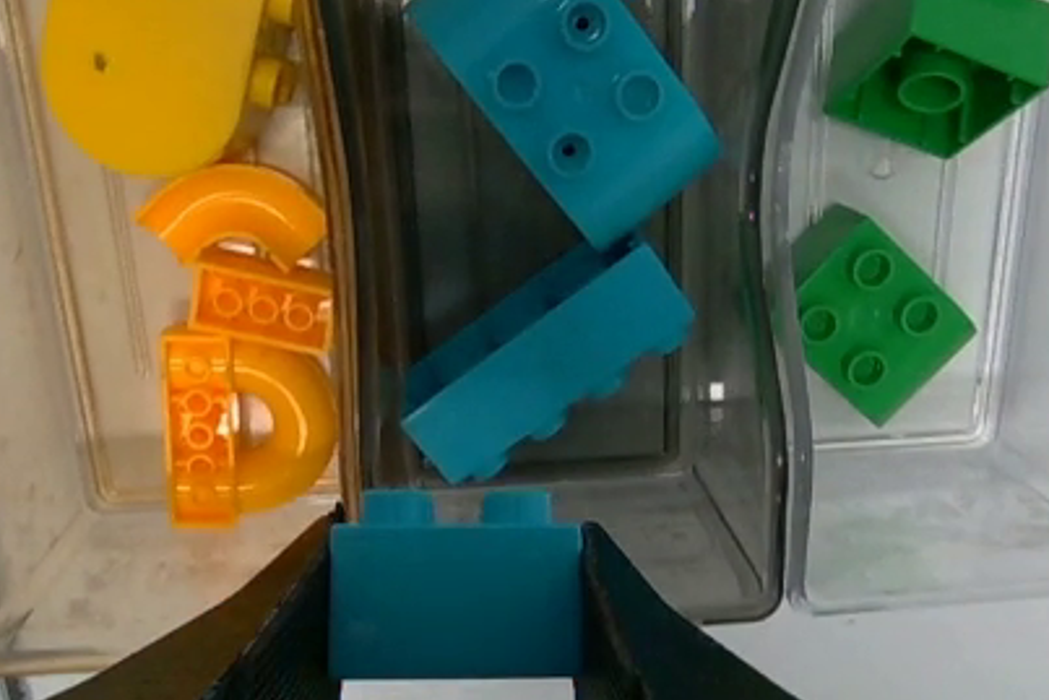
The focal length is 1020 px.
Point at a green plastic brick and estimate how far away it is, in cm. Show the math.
Position in the image: (948, 50)
Edges: (851, 24), (1036, 93)
Size in the image = √((1036 − 851)² + (93 − 24)²) = 197 px
Physical size ≈ 4.0 cm
Depth = focal length × physical size / size in the image = 1020 × 4.0 / 197 = 20.7 cm
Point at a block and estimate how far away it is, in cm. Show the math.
Position in the image: (524, 22)
Edges: (499, 129), (633, 21)
Size in the image = √((633 − 499)² + (129 − 21)²) = 172 px
Physical size ≈ 3.1 cm
Depth = focal length × physical size / size in the image = 1020 × 3.1 / 172 = 18.4 cm
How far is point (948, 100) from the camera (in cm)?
20.7
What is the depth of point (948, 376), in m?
0.254
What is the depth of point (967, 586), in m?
0.203
